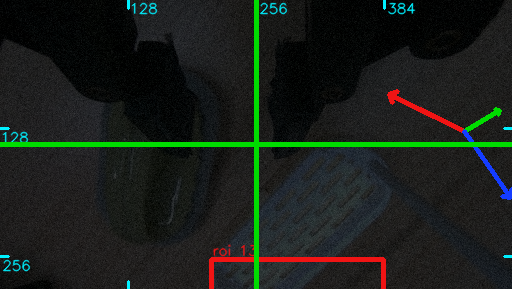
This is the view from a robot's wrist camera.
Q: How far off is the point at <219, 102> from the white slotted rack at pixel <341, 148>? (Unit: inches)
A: 3.7 in.
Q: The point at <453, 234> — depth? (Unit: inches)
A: 4.0 in.
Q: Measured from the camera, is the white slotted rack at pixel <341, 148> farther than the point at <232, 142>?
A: Nope.
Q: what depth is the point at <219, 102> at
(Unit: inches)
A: 7.6 in.
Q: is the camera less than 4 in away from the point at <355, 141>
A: Nope.
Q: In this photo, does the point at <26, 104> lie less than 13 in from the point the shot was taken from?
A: Yep.
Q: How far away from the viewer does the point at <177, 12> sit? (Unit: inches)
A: 7.0 in.
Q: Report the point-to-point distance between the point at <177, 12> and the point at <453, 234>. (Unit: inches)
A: 7.7 in.
